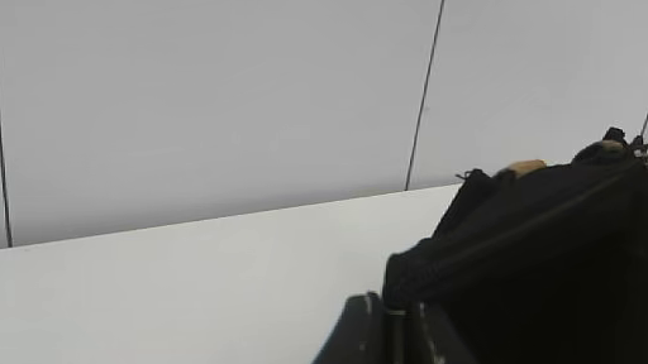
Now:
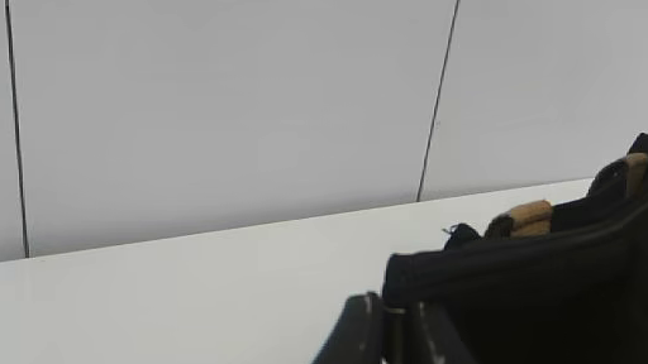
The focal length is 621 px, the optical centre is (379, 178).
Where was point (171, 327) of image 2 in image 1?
[156, 317]
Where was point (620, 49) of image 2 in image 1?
[608, 36]
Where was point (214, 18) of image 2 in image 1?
[198, 4]
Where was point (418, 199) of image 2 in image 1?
[406, 187]
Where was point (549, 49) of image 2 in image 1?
[537, 36]
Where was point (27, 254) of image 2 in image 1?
[9, 243]
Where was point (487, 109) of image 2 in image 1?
[476, 96]
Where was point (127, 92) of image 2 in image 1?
[109, 80]
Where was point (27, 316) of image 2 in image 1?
[10, 307]
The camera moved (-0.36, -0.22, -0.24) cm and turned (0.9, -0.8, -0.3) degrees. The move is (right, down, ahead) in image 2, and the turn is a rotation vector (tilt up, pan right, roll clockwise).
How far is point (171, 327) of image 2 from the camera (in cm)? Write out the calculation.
Same point in image 1: (156, 317)
Lens distortion: small
Corrected for the turn = (156, 317) rotated by (-0.9, 0.8, 0.3) degrees = (164, 325)
Parallax in x = 164 - 171 = -7 px, too small to triangulate
Depth by eye ~ 42.7 cm
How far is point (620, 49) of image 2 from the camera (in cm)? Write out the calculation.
Same point in image 1: (608, 36)
Lens distortion: small
Corrected for the turn = (608, 36) rotated by (-0.9, 0.8, 0.3) degrees = (618, 47)
Parallax in x = 618 - 620 = -2 px, too small to triangulate
Depth by eye ~ 78.8 cm
